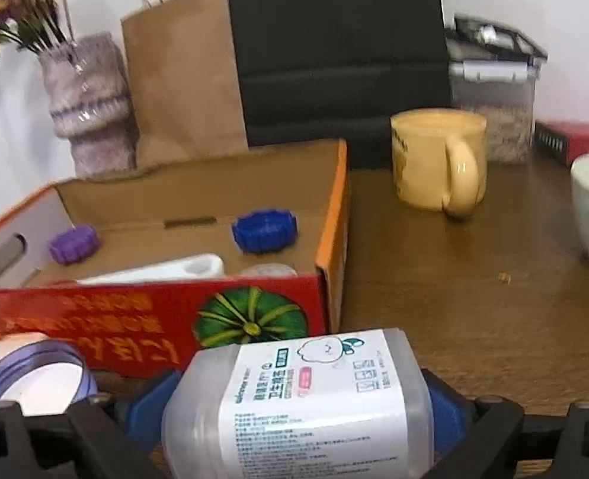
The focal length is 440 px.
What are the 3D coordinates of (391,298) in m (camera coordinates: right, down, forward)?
(0.064, 0.038, 0.283)

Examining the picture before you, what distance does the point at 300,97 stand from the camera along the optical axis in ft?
1.663

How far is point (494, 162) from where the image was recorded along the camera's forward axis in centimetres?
49.1

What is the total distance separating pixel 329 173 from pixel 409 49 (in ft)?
0.612

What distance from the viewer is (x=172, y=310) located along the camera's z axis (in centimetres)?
20.8

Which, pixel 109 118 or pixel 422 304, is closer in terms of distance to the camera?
pixel 422 304

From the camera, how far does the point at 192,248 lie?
39.1 cm

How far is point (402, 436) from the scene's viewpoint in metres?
0.096

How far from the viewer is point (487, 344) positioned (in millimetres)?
228

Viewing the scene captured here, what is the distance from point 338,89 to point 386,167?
0.108 meters

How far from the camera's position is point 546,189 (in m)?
0.407

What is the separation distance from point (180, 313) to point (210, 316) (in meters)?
0.015

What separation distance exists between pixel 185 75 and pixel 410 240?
0.401 meters

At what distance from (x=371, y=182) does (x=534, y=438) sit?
16.46 inches

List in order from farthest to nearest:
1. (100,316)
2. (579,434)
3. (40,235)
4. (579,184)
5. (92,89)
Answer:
(92,89)
(40,235)
(579,184)
(100,316)
(579,434)

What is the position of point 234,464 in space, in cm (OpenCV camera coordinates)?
(-1.5, 5.4, 9.7)

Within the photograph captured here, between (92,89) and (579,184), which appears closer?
(579,184)

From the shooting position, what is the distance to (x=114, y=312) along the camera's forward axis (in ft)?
0.705

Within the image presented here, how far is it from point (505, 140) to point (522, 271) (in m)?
0.250

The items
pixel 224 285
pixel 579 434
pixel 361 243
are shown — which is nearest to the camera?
pixel 579 434

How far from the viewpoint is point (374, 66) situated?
466 mm

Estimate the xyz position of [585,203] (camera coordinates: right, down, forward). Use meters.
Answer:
(0.200, -0.028, 0.256)

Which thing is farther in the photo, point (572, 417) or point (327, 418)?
point (327, 418)
